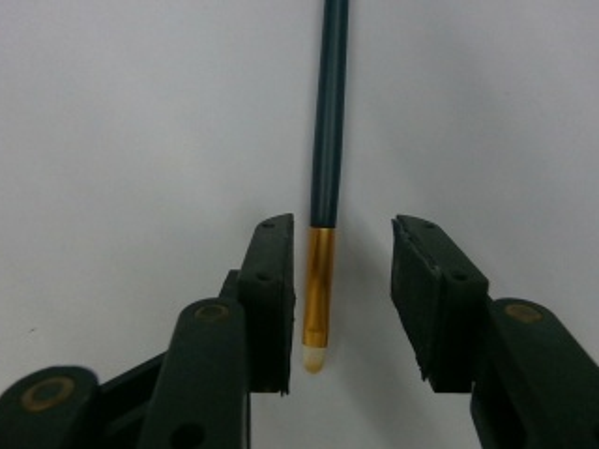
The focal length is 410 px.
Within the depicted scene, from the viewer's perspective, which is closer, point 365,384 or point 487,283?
point 487,283

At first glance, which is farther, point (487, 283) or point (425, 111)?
point (425, 111)

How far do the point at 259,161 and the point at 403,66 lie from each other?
0.049 metres

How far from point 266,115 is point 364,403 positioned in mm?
92

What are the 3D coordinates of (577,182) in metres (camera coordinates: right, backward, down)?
(0.083, -0.119, -0.013)

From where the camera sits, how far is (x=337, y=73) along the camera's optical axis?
0.363 feet

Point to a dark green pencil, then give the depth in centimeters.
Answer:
(332, 113), 11.2 centimeters

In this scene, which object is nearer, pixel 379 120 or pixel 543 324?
pixel 543 324

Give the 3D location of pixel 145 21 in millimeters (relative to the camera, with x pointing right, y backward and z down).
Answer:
(-42, -111, -55)

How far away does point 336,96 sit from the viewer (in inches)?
4.38

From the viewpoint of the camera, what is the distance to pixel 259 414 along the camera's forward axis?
12.5 centimetres

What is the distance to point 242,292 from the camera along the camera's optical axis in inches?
2.79

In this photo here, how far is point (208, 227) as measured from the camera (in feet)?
0.389

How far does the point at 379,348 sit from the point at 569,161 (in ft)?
0.262

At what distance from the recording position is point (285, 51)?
0.113 meters

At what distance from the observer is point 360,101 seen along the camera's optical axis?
11.5 centimetres

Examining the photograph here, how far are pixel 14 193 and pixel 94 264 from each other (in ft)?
0.097

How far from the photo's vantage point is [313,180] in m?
0.115
